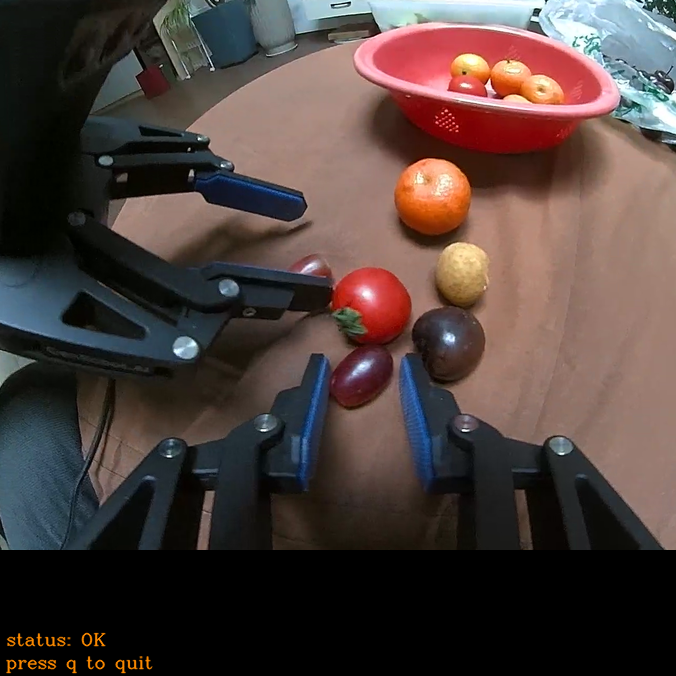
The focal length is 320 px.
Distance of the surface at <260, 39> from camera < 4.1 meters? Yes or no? yes
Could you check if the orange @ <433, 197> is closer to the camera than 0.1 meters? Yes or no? no
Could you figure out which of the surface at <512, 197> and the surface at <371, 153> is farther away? the surface at <371, 153>
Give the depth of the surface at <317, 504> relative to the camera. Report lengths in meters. 0.101 meters
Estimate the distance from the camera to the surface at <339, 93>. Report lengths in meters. 0.273 meters
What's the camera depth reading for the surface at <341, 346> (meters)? 0.136 meters
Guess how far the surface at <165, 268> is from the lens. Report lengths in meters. 0.089 meters
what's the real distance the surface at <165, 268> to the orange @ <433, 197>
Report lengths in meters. 0.113 meters
